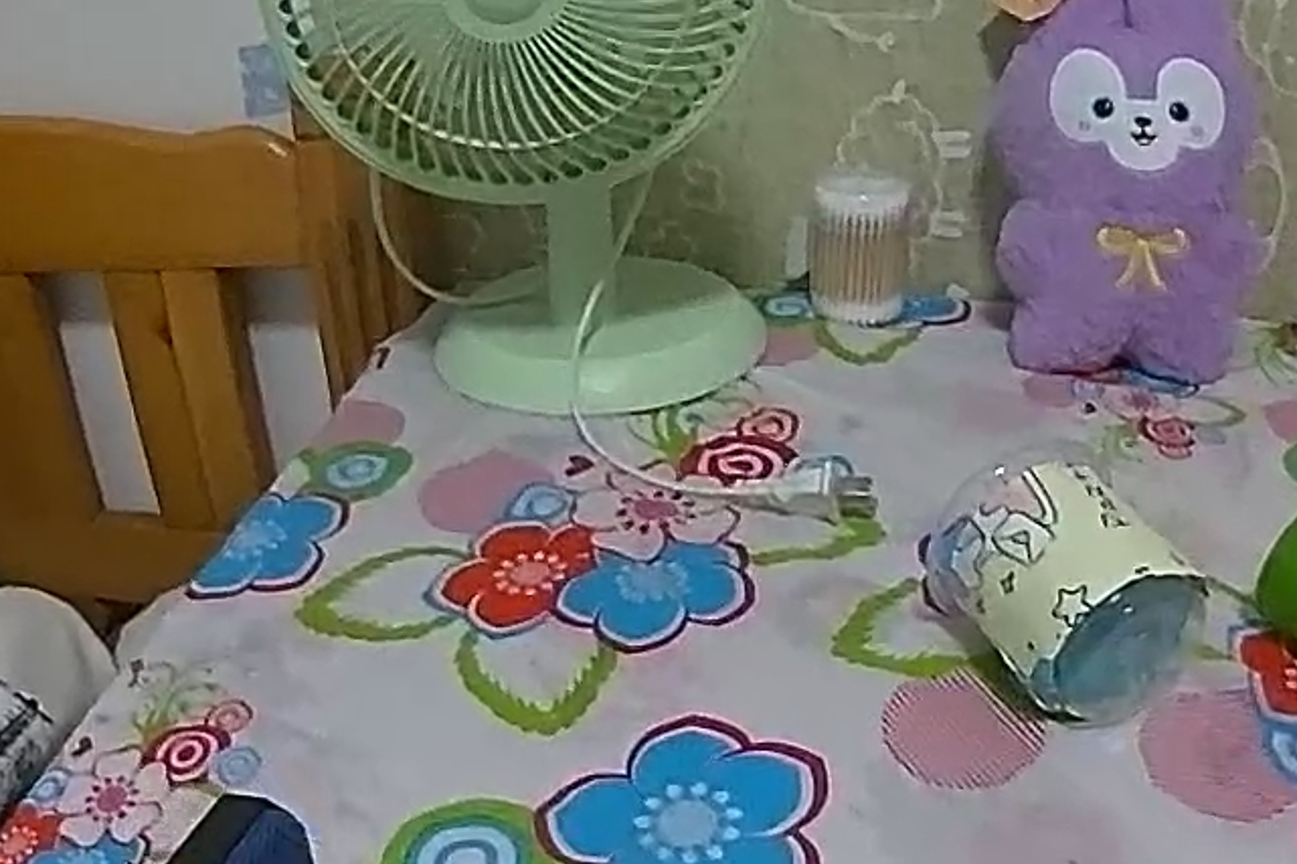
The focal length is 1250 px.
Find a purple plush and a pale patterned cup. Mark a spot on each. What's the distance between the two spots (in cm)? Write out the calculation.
Purple plush: at (1128, 195), depth ≈ 59.6 cm
Pale patterned cup: at (1061, 589), depth ≈ 37.6 cm
Gap in the image plane ≈ 18.7 cm
Depth gap = 59.6 − 37.6 = 22.0 cm
Straight-line distance = √(gap in the image plane² + depth gap²) = √(18.7² + 22.0²) = 28.9 cm
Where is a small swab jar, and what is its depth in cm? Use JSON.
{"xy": [858, 249], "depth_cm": 67.4}
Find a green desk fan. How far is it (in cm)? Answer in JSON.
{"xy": [519, 35], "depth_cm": 46.0}
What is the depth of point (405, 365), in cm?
63.2
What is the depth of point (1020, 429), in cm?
58.3
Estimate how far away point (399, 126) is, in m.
0.49
